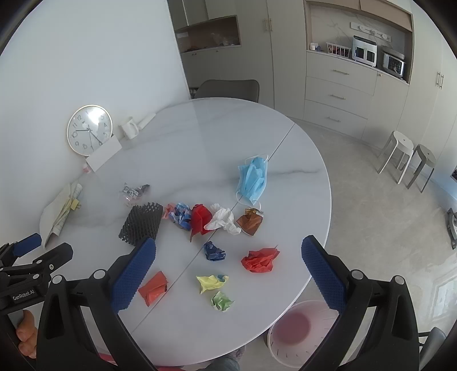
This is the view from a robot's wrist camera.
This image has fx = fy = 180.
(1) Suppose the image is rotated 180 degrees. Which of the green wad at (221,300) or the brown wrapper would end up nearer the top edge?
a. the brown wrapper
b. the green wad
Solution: b
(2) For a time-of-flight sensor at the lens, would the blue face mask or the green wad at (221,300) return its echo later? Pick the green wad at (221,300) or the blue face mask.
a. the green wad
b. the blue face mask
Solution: b
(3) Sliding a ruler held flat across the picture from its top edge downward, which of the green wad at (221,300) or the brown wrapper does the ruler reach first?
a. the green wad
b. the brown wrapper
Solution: b
